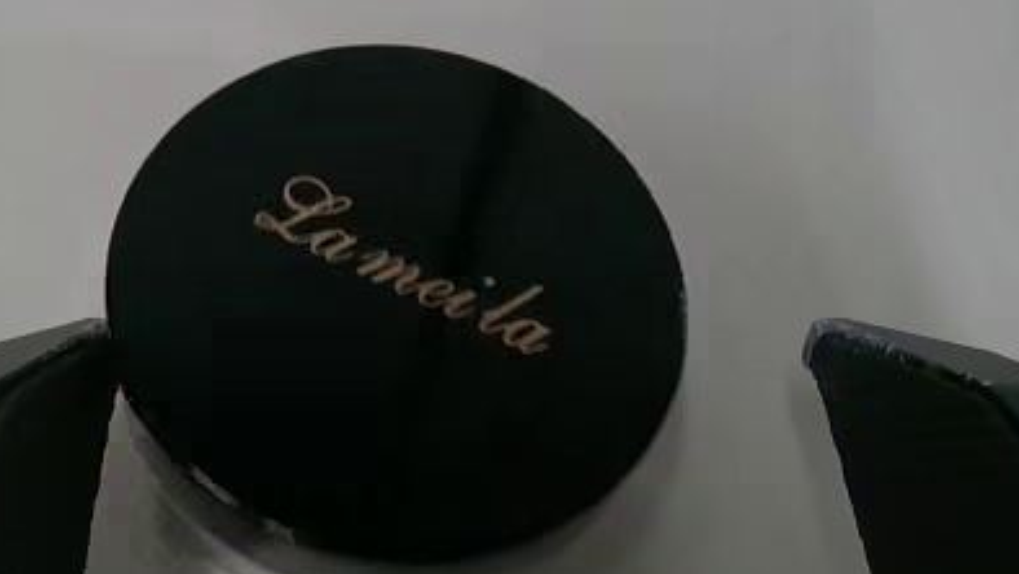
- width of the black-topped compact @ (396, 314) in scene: 5.1 cm
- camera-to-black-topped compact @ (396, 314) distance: 8.9 cm
